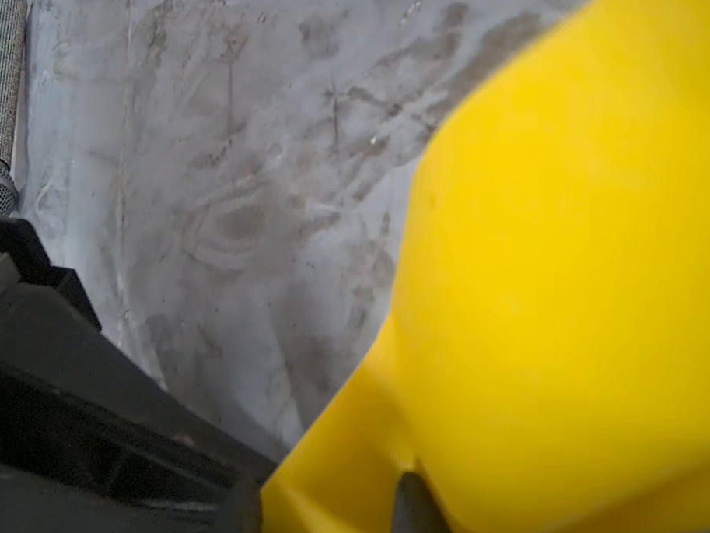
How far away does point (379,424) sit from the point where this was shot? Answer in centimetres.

About 10.5 centimetres from the camera.

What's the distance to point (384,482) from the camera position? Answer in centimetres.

10.4 centimetres.

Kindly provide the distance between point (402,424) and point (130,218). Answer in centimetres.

It's about 16.6 centimetres.

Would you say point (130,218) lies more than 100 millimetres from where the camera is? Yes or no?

Yes

